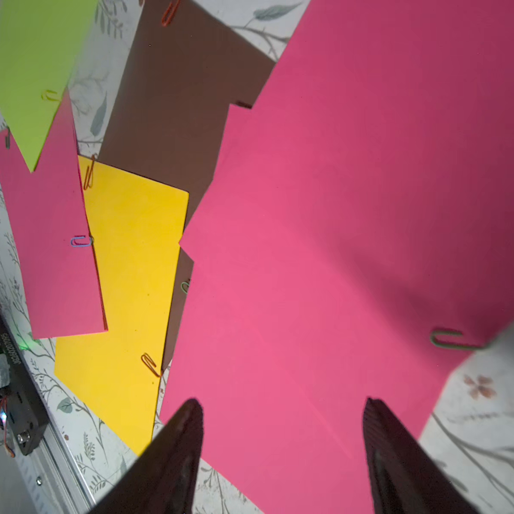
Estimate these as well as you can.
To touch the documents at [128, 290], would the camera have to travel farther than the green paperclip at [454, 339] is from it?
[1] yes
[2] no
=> [1] yes
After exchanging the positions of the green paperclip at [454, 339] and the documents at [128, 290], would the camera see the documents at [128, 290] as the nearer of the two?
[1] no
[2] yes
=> [2] yes
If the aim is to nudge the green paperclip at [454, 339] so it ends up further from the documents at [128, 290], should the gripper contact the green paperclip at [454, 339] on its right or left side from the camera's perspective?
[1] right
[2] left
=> [2] left
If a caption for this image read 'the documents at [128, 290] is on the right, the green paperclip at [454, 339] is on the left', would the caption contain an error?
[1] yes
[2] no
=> [1] yes
